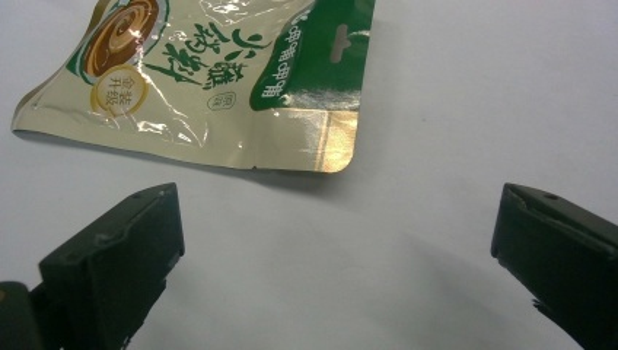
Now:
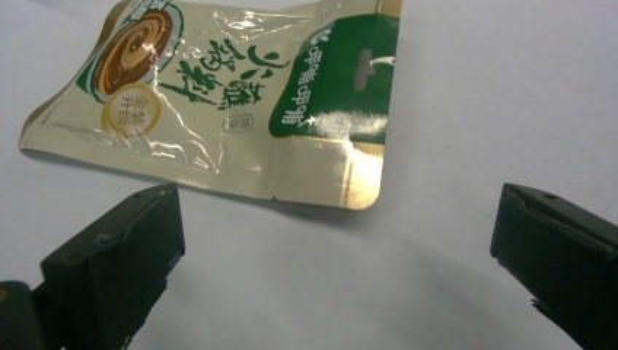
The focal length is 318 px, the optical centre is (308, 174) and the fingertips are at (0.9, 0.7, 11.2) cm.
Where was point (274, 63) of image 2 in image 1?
[257, 44]
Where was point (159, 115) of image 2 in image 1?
[146, 95]
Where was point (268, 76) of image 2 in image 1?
[251, 57]
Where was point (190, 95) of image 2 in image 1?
[176, 76]
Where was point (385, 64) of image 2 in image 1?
[360, 37]
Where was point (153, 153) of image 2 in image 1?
[140, 131]
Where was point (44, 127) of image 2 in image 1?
[35, 109]
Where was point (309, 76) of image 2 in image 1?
[289, 53]
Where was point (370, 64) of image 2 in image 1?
[346, 38]
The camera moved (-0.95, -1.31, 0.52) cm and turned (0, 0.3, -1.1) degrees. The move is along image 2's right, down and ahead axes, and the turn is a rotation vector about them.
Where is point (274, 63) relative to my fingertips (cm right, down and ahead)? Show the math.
Match in image 1: (257, 44)
Lens distortion: small
Corrected for the turn = (257, 44) rotated by (0, -0.3, 1.1) degrees = (258, 43)
Parallax in y = 43 - 63 = -20 px
Pixels from centre = 43 - 174 = -131 px
Depth = (focal length · move down - pixels from centre · move ahead) / parallax = (318 · (-1.31) - (-131) · 0.52) / (-20) = (-416.58 - (-68.12)) / (-20) = -348.46 / (-20) = 17.4 cm
Right of the camera = (x - centre x) · depth / focal length = (274 - 308) · 17.4 / 318 = -1.9 cm
Down from the camera = (y - centre y) · depth / focal length = (63 - 174) · 17.4 / 318 = -6.1 cm
Offset = (right, down, depth) - fingertips = (-1.9, -6.1, 17.4) - (0.9, 0.7, 11.2) = (-2.8, -6.8, 6.2) cm
Between the fingers? no
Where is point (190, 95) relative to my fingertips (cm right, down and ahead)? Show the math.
Match in image 1: (176, 76)
Lens distortion: small
Corrected for the turn = (176, 76) rotated by (0, -0.3, 1.1) degrees = (176, 73)
Parallax in y = 73 - 95 = -22 px
Pixels from centre = 73 - 174 = -101 px
Depth = (focal length · move down - pixels from centre · move ahead) / parallax = (318 · (-1.31) - (-101) · 0.52) / (-22) = (-416.58 - (-52.52)) / (-22) = -364.06 / (-22) = 16.5 cm
Right of the camera = (x - centre x) · depth / focal length = (190 - 308) · 16.5 / 318 = -6.1 cm
Down from the camera = (y - centre y) · depth / focal length = (95 - 174) · 16.5 / 318 = -4.1 cm
Offset = (right, down, depth) - fingertips = (-6.1, -4.1, 16.5) - (0.9, 0.7, 11.2) = (-7.0, -4.8, 5.3) cm
Between the fingers? no
